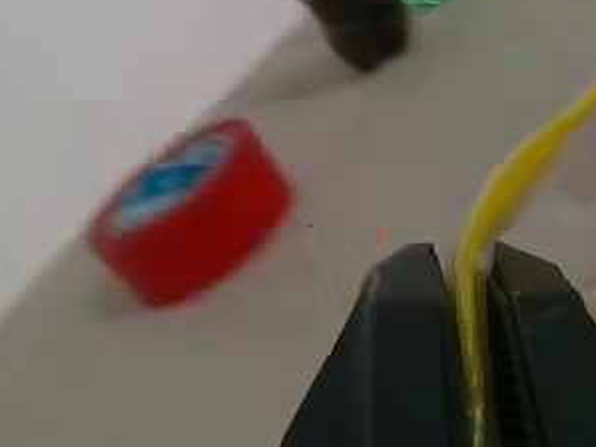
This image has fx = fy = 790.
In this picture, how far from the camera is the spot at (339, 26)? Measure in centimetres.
Approximately 52.3 cm.
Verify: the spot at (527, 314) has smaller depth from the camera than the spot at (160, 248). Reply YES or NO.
YES.
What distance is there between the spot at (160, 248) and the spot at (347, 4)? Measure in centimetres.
~20.9 cm
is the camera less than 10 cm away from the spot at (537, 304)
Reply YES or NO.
YES.
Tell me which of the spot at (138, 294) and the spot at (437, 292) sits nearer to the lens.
The spot at (437, 292) is nearer the lens.
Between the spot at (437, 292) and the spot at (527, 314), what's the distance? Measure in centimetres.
Around 0.9 cm, point to point.
